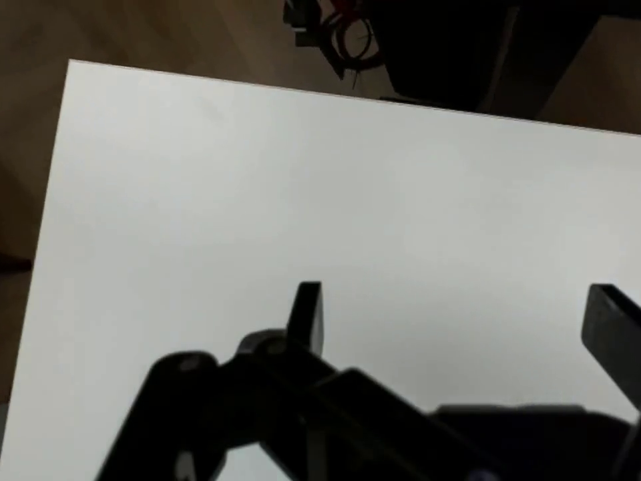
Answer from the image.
Query: camera to the point at 422,143 distance pls
A. 44.8 cm B. 21.3 cm
Result: A.
Query: Between the point at 418,283 and the point at 188,259, what's the distance?
A. 12.7 cm B. 23.5 cm
Result: B.
Query: How far off is the point at 598,58 from whoever took this picture?
A. 206.6 cm B. 62.3 cm C. 113.4 cm
Result: C.
Query: How far do you reckon the point at 422,143 is from the point at 598,58?
A. 96.4 cm B. 57.9 cm
Result: A.
